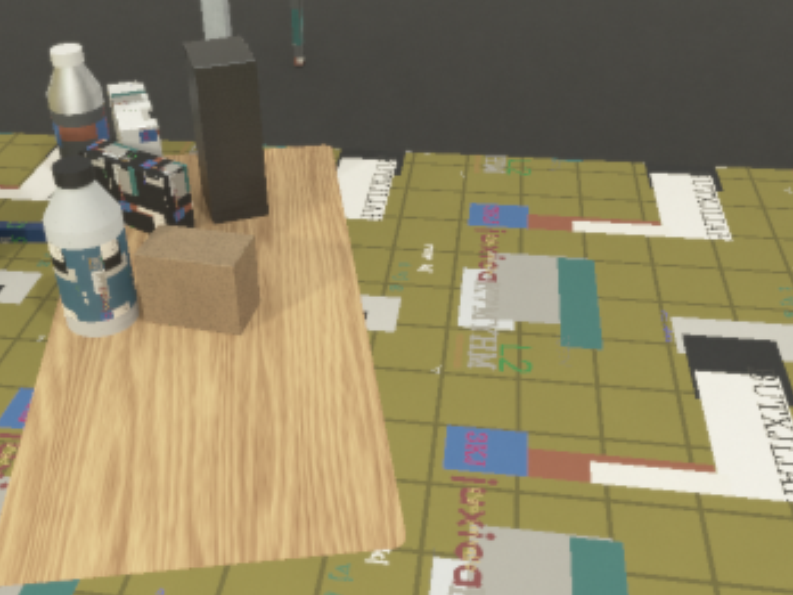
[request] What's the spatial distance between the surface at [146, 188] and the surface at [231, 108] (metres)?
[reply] 0.105
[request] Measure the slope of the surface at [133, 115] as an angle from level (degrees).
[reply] 0
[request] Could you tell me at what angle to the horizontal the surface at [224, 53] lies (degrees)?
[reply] 1
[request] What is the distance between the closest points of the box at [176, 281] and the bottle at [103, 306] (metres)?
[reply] 0.009
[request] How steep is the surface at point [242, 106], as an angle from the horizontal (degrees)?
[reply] 90
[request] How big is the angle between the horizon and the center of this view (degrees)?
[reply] 35
